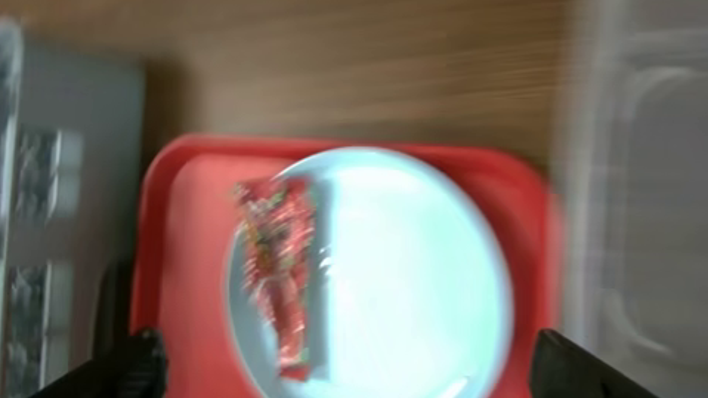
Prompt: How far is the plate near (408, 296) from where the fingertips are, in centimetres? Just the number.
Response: 20.7

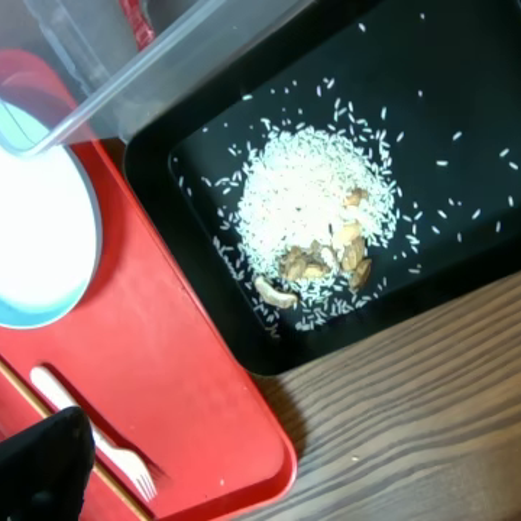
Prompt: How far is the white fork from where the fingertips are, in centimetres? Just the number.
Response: 40.0

